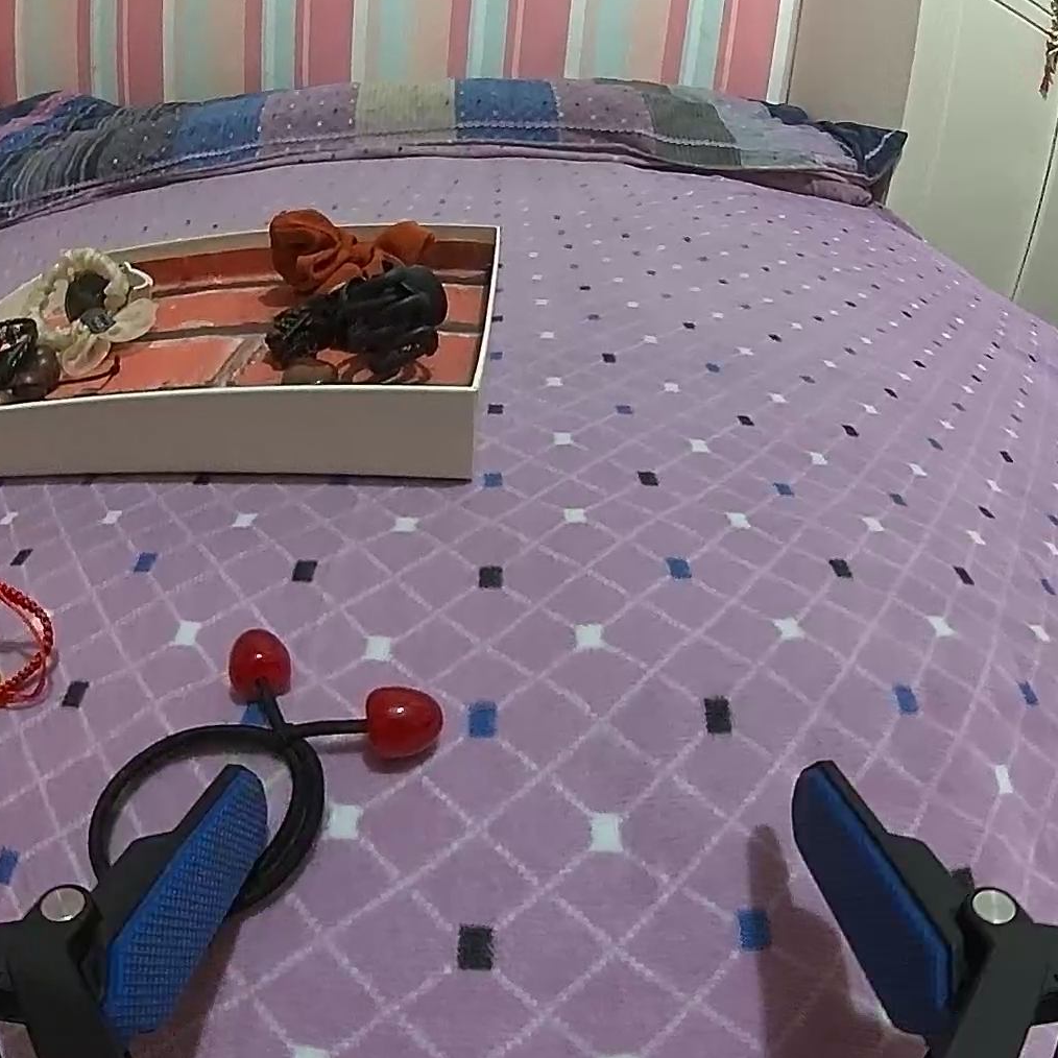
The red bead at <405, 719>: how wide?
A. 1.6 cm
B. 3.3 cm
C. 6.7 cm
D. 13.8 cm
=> A
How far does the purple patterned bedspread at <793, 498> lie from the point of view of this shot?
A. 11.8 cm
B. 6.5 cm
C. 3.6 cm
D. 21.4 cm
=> D
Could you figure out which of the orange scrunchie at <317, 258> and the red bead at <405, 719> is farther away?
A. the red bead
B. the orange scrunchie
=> B
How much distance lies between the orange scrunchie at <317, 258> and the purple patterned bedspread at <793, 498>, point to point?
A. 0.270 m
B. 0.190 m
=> A
